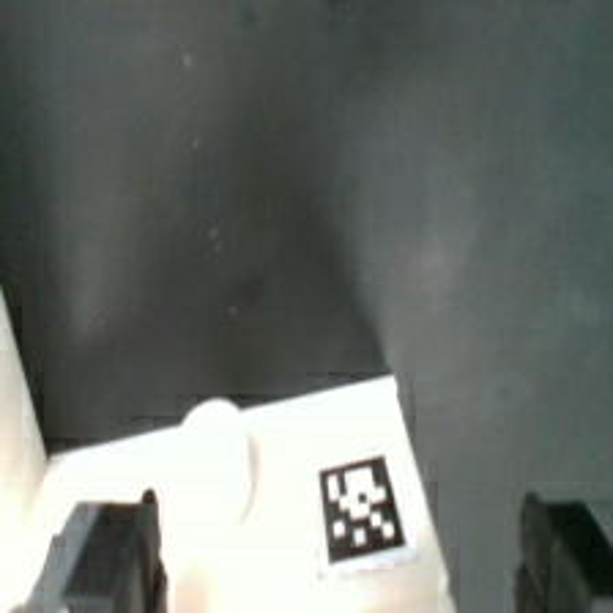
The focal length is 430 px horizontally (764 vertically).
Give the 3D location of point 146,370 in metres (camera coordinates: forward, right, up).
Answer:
(0.136, -0.052, -0.012)

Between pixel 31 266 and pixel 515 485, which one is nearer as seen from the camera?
pixel 31 266

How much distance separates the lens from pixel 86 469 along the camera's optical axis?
138mm

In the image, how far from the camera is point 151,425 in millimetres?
141

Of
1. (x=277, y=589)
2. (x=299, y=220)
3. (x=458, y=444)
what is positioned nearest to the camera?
(x=277, y=589)

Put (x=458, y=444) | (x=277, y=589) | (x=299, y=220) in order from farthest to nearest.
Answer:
1. (x=458, y=444)
2. (x=299, y=220)
3. (x=277, y=589)

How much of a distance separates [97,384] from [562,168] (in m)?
0.15

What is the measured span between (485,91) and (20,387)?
14.4 cm

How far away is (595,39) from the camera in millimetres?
123

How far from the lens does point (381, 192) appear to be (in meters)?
0.13

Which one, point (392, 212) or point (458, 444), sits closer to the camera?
point (392, 212)

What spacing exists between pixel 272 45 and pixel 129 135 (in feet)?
0.13

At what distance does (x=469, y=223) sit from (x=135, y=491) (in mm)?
113

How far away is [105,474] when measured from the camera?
13.7 cm

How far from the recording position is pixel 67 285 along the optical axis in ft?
0.41

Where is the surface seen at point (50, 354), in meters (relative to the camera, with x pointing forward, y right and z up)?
(0.130, -0.078, -0.009)

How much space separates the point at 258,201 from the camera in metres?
0.12

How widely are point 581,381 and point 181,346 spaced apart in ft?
0.46

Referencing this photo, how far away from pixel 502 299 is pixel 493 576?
0.07 meters

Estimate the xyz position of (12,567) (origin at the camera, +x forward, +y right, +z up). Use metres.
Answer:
(0.120, -0.083, -0.042)

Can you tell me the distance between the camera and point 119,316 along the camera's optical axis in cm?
13.0

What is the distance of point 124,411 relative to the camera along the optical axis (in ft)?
0.46

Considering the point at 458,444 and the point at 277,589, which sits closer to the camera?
the point at 277,589
